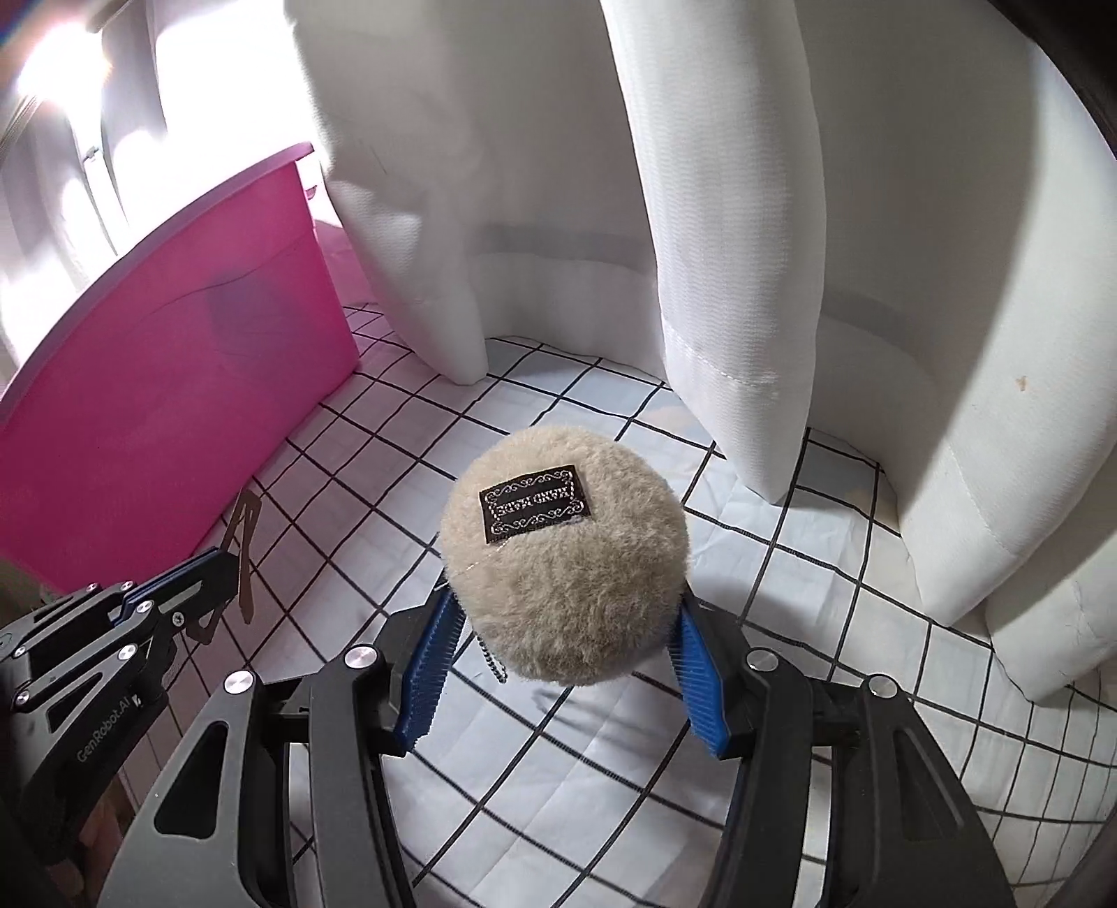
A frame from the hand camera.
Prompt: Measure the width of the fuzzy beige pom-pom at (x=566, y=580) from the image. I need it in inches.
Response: 2.3

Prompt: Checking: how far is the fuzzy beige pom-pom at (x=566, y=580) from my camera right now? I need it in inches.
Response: 3.5

